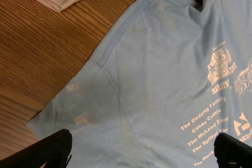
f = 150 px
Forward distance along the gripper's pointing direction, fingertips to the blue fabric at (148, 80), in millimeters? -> approximately 169 millimeters
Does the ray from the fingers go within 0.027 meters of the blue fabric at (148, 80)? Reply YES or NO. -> NO
